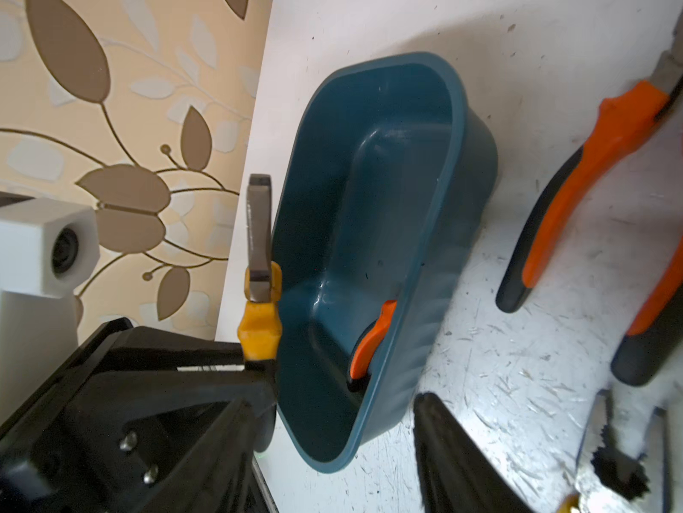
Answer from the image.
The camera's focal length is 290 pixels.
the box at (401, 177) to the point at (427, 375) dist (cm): 14
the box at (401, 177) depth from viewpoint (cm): 23
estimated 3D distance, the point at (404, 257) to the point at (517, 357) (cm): 9
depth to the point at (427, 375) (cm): 20
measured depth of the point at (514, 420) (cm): 16
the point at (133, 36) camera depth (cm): 47
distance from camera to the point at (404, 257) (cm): 22
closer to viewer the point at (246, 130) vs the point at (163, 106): point at (163, 106)
